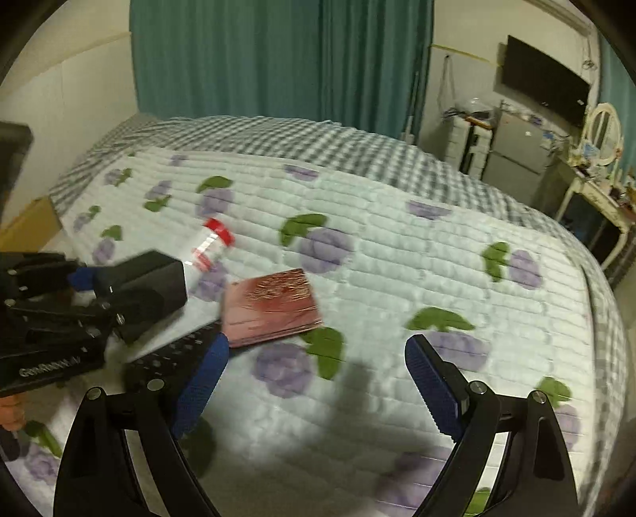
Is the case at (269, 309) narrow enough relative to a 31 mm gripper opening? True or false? False
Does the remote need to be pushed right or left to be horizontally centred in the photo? Right
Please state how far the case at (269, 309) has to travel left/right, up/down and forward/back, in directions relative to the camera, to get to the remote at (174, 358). Left: 71 mm, down: 38 mm and back: 20 mm
